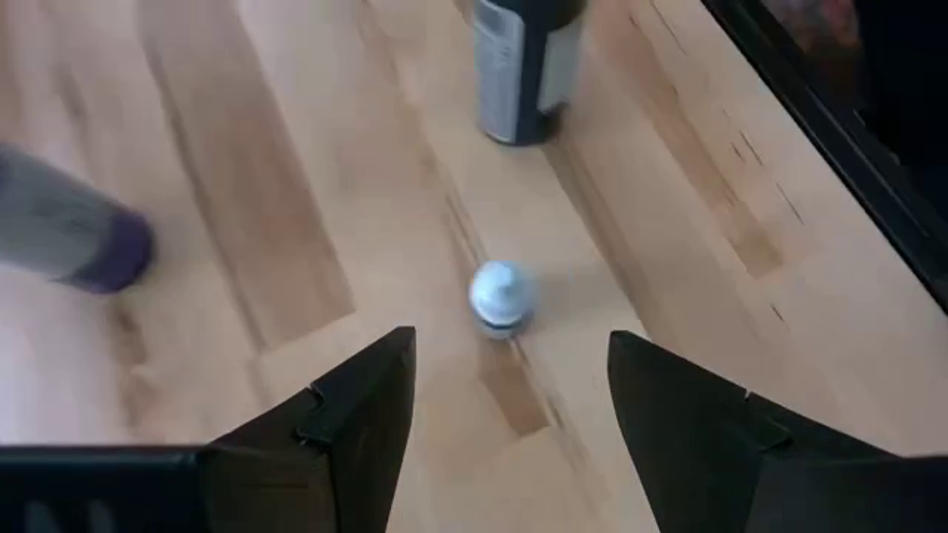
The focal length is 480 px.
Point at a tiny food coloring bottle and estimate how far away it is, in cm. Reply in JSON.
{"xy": [498, 296], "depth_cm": 12.6}
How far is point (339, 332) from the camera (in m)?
0.171
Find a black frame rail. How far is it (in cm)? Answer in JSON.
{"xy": [830, 133], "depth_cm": 18.2}
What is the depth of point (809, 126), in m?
0.184
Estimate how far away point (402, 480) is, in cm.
15.6
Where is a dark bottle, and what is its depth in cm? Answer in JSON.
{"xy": [528, 67], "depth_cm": 14.3}
